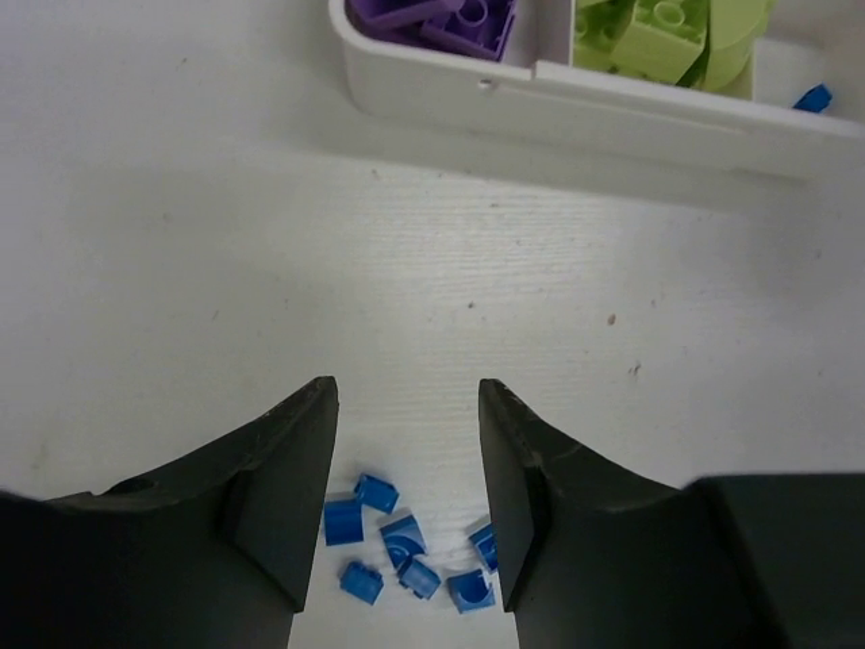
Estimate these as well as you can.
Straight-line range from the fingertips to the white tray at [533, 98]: 12.7 cm.
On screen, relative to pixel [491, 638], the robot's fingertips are higher.
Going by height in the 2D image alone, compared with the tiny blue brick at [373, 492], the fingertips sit higher.
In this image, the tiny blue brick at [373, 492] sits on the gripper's left.
